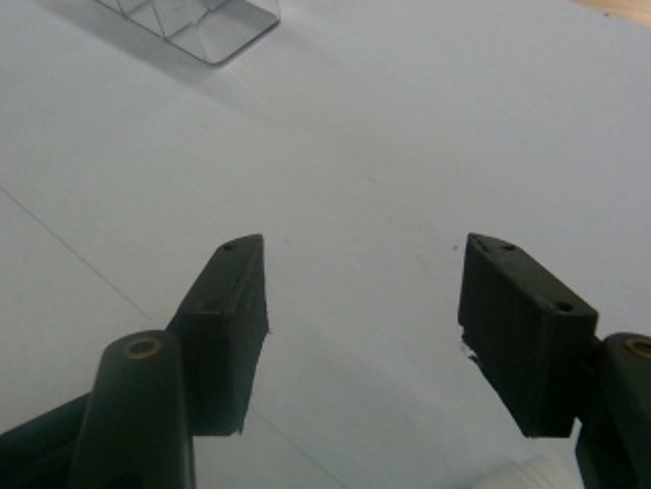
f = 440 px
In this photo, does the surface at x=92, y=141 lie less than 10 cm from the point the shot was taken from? no
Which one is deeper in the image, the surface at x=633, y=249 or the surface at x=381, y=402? The surface at x=633, y=249, I'd say.
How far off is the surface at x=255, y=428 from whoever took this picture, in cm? About 15.5 cm.
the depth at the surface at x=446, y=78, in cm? The camera is 24.1 cm from the surface at x=446, y=78.
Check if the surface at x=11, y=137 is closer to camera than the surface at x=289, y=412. no
